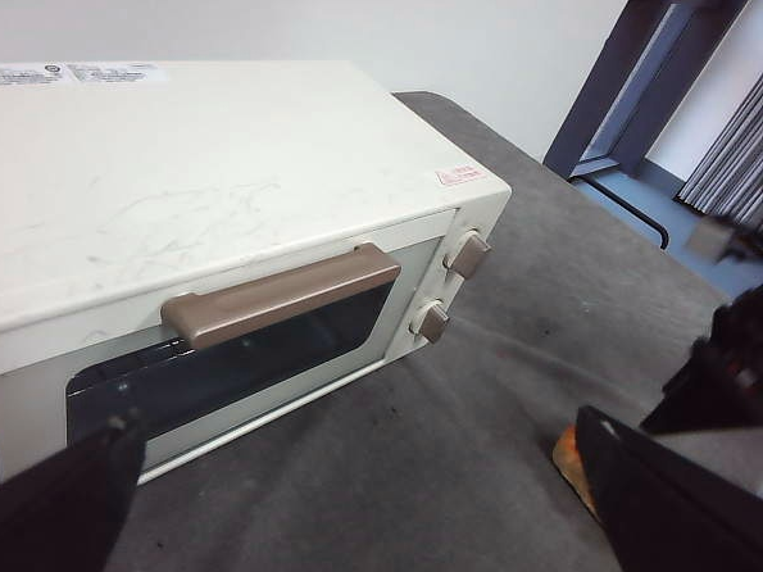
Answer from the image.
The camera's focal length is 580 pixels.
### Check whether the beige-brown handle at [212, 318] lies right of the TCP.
no

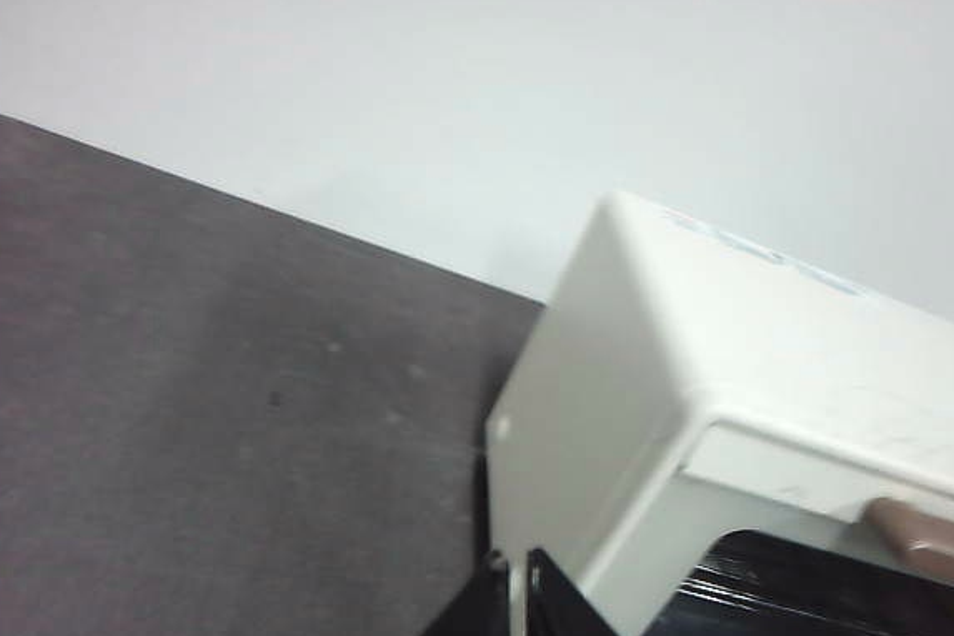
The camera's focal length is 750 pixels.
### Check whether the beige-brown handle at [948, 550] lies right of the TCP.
yes

